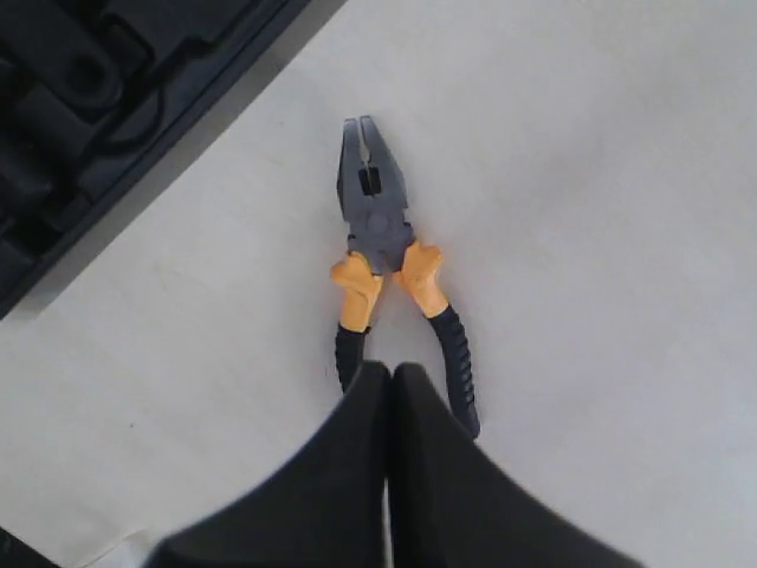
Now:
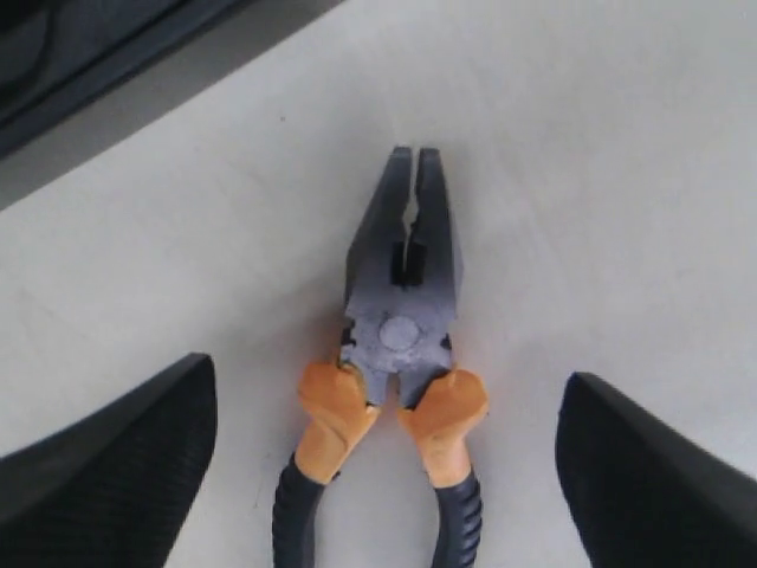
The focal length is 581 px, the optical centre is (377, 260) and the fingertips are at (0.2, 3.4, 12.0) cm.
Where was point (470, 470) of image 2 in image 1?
[447, 303]
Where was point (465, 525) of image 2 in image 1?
[455, 341]
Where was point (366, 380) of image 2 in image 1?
[367, 259]
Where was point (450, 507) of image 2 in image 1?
[441, 329]
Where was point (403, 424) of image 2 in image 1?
[398, 282]
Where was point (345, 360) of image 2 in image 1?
[352, 249]
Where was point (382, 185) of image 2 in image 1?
[344, 142]
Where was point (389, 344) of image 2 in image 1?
[374, 232]
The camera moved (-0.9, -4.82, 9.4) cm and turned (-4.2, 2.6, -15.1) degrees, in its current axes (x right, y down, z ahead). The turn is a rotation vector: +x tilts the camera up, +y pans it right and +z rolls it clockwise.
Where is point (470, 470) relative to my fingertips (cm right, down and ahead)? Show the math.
In image 1: (447, 303)
Lens distortion: small
Without the rotation = (447, 303) rotated by (4.2, -2.6, 15.1) degrees = (413, 274)
Disparity in y = 274 − 470 = -196 px
Pixels from centre = 274 − 260 = 14 px
Depth = (focal length × move down − pixels from centre × move ahead) ÷ disparity = (581 × (-4.82) − 14 × 9.4) ÷ (-196) = (-2800.42 − 131.6) ÷ (-196) = -2932.02 ÷ (-196) = 15.0 cm
Right of the camera = (x − centre x) × depth ÷ focal length = (470 − 377) × 15.0 ÷ 581 = 2.4 cm
Down from the camera = (y − centre y) × depth ÷ focal length = (470 − 260) × 15.0 ÷ 581 = 5.4 cm
From the fingertips = (right, down, depth) − fingertips = (2.4, 5.4, 15.0) − (0.2, 3.4, 12.0) = (2.2, 2.0, 3.0) cm
Between the fingers? no
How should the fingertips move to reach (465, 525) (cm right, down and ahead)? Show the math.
In image 1: (455, 341)
Lens distortion: small
Without the rotation = (455, 341) rotated by (4.2, -2.6, 15.1) degrees = (410, 312)
Disparity in y = 312 − 525 = -213 px
Pixels from centre = 312 − 260 = 52 px
Depth = (focal length × move down − pixels from centre × move ahead) ÷ disparity = (581 × (-4.82) − 52 × 9.4) ÷ (-213) = (-2800.42 − 488.8) ÷ (-213) = -3289.22 ÷ (-213) = 15.4 cm
Right of the camera = (x − centre x) × depth ÷ focal length = (465 − 377) × 15.4 ÷ 581 = 2.3 cm
Down from the camera = (y − centre y) × depth ÷ focal length = (525 − 260) × 15.4 ÷ 581 = 7.0 cm
From the fingertips = (right, down, depth) − fingertips = (2.3, 7.0, 15.4) − (0.2, 3.4, 12.0) = (2.1, 3.6, 3.4) cm
Between the fingers? no
